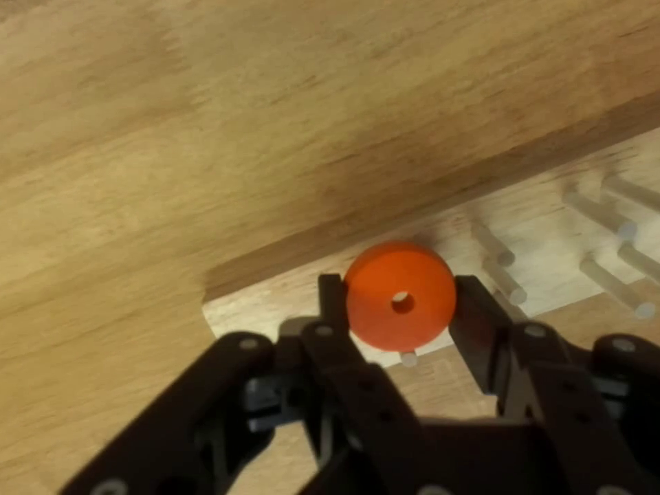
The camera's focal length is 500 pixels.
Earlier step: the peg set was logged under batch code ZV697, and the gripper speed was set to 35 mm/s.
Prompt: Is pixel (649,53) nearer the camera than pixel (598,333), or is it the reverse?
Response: That would be pixel (649,53).

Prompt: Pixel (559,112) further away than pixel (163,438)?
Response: Yes

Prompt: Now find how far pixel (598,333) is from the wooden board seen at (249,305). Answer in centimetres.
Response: Estimated: 15 centimeters.

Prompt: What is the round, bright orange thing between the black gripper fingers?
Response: A disc with a center hole

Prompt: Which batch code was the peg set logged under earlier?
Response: The peg set was logged under batch code ZV697.

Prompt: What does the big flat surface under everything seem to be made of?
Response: It seems to be made of wood.

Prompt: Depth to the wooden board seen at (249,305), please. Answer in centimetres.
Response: The wooden board seen at (249,305) sits about 19 centimeters away.

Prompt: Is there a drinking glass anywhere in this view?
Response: No, there isn't one

